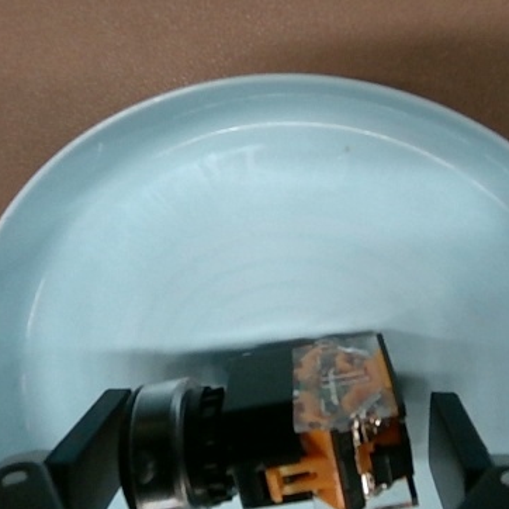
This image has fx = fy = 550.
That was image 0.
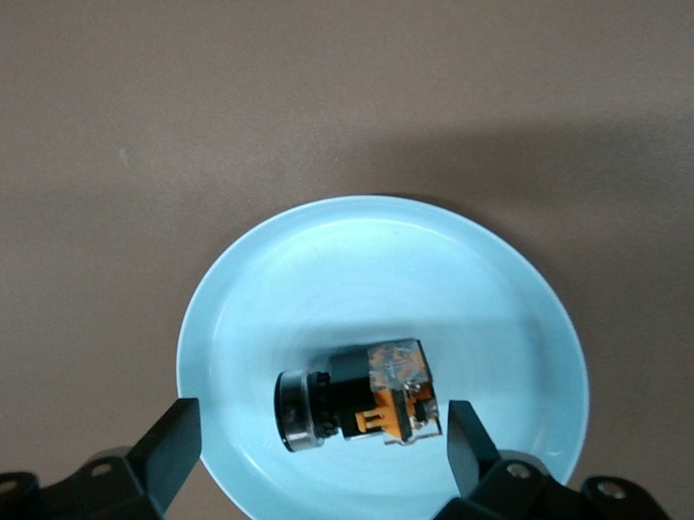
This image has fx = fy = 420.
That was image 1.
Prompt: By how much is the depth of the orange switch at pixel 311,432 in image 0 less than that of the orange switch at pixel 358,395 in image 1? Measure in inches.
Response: 1.9

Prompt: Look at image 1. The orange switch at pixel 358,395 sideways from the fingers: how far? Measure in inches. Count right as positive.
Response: +0.5

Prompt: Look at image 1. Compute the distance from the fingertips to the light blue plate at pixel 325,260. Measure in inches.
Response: 2.8

